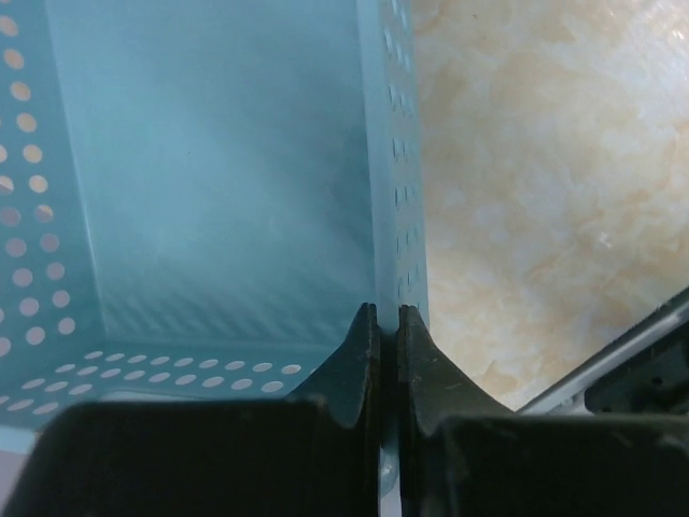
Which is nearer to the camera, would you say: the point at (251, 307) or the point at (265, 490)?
the point at (265, 490)

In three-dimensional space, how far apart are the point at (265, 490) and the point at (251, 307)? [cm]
roughly 21.0 centimetres

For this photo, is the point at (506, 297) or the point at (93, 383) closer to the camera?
the point at (93, 383)

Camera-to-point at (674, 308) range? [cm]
roughly 24.4 centimetres

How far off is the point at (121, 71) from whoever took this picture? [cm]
roughly 23.7 centimetres

